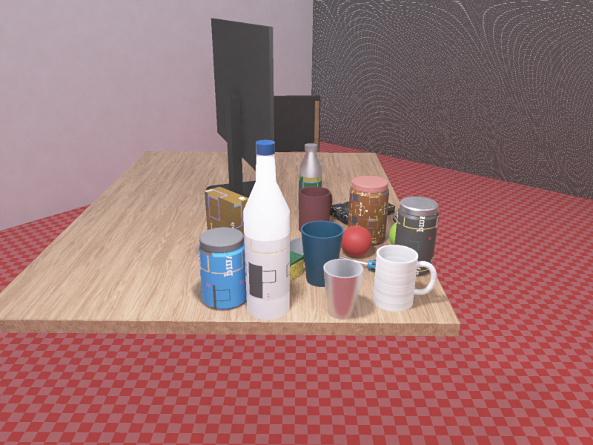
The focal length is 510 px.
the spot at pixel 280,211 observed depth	81.2 cm.
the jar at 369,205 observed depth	110.1 cm.
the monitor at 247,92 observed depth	121.2 cm.
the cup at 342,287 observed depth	84.5 cm.
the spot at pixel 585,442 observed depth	174.4 cm.
